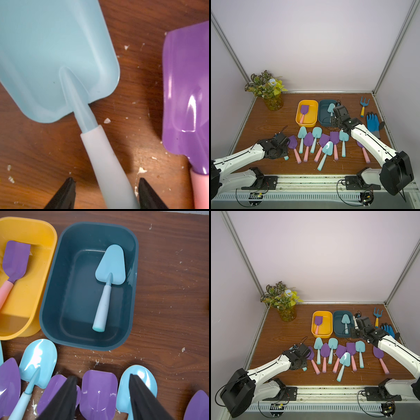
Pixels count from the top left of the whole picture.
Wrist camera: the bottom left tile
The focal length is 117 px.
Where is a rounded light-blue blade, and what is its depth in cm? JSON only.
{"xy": [148, 379], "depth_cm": 23.0}
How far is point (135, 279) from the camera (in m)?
0.22
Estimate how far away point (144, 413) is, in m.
0.06
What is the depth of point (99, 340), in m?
0.26
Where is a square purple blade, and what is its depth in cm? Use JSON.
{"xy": [98, 392], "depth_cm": 22.8}
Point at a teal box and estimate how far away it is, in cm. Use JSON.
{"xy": [67, 265], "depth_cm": 28.7}
